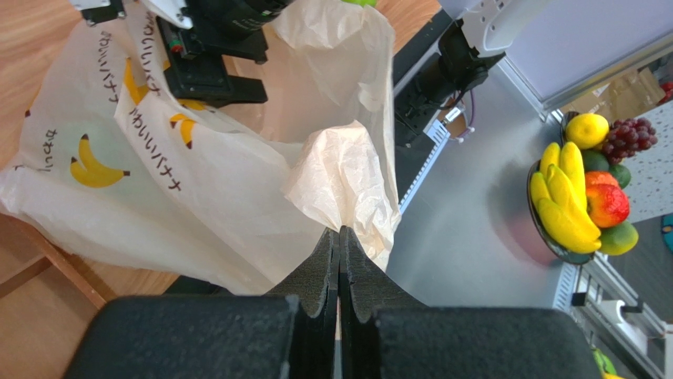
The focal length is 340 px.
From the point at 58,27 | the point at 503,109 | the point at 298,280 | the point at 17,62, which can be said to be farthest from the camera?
the point at 503,109

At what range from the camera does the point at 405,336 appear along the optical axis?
0.104 ft

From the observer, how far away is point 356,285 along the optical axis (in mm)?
85

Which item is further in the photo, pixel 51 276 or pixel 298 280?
pixel 51 276

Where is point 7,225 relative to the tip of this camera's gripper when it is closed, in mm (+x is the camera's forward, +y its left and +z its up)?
(140, 285, -9)

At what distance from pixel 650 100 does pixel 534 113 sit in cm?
243.4

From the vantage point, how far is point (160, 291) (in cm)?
32.7

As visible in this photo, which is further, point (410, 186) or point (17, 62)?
point (410, 186)

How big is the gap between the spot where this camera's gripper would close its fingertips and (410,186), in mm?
387

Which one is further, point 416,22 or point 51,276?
point 416,22

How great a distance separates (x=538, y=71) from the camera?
2.506 feet

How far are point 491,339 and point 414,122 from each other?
55.1cm

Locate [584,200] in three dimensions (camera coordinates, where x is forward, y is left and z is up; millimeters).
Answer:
(593, -428, -13)

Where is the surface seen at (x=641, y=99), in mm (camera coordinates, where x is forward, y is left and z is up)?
(2349, -2092, 647)

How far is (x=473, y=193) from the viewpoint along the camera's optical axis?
0.59 meters

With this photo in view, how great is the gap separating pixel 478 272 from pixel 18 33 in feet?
2.10

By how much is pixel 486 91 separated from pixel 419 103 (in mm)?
223

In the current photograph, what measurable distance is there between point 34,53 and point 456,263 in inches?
22.51

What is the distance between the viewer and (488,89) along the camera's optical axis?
2.326 feet

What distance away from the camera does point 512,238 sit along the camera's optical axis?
0.60 meters

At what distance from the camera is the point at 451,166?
1.902ft

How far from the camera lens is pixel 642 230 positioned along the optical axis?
2663 mm

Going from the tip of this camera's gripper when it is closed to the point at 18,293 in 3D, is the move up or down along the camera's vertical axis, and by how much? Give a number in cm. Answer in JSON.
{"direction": "down", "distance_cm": 6.4}

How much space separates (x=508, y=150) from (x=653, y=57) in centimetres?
30.7

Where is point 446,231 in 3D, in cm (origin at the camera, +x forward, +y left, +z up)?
(52.9, -16.3, -6.1)

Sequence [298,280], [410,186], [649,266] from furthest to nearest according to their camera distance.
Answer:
[649,266] → [410,186] → [298,280]

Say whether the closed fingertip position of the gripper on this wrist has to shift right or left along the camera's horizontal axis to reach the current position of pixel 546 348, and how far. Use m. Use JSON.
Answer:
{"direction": "right", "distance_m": 0.020}
